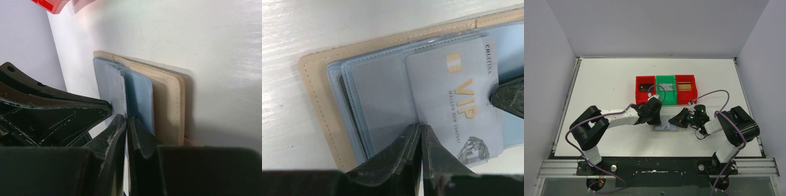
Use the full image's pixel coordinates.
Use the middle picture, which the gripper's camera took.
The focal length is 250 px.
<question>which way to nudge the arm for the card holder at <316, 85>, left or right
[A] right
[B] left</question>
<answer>B</answer>
